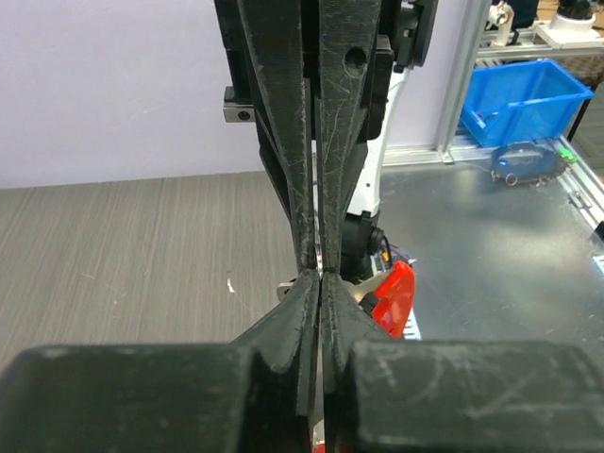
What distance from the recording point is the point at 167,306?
644 mm

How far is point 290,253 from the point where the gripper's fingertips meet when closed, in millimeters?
559

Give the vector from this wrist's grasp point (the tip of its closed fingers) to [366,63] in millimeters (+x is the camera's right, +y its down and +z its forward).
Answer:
(17, -76, -8)

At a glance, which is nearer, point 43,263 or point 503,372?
point 503,372

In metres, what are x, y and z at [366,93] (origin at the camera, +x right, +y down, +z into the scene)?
(0.027, -0.055, 0.168)

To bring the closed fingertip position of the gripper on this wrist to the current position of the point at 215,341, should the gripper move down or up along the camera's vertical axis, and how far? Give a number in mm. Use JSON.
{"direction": "down", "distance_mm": 148}

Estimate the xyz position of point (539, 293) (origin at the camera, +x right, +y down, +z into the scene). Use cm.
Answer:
(37.9, 10.8, 62.6)

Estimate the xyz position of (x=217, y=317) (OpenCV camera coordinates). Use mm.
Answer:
(-127, 138, 626)

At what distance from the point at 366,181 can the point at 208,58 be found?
0.38 meters

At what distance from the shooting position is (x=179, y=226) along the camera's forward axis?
75.8 centimetres

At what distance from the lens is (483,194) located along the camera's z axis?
0.78 meters

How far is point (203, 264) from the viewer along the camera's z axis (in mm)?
697

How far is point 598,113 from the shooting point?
7.911 feet

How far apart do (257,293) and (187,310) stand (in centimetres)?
10.9

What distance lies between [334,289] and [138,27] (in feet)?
2.29

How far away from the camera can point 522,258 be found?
0.68m

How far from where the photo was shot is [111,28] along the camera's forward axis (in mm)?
666

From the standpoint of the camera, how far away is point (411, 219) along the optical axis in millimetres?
747

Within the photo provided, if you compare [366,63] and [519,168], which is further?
[519,168]

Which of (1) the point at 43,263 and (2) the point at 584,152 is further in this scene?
(2) the point at 584,152

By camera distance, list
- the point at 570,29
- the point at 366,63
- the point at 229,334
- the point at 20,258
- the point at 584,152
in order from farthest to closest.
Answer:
the point at 584,152 > the point at 570,29 > the point at 20,258 > the point at 229,334 > the point at 366,63

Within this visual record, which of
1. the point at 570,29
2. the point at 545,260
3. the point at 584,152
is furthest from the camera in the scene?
the point at 584,152

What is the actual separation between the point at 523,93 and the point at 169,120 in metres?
0.81

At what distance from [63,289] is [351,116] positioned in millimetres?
679

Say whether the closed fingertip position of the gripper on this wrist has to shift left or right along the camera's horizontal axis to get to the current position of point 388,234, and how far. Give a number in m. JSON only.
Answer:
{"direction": "right", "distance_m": 0.150}

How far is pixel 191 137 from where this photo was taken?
0.82m

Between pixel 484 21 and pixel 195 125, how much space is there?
0.56 m
